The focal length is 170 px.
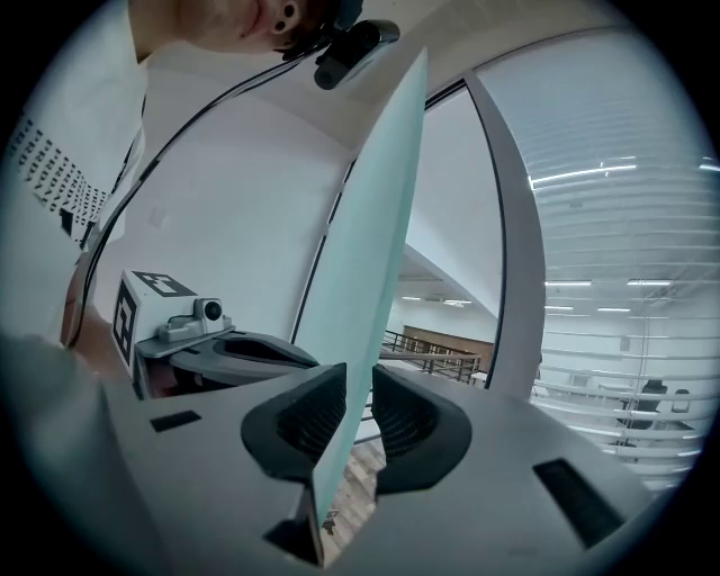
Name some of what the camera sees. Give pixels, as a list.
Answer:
- glass door (377, 235)

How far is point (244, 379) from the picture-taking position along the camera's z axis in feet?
0.27

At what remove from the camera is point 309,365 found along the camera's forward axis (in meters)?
0.11
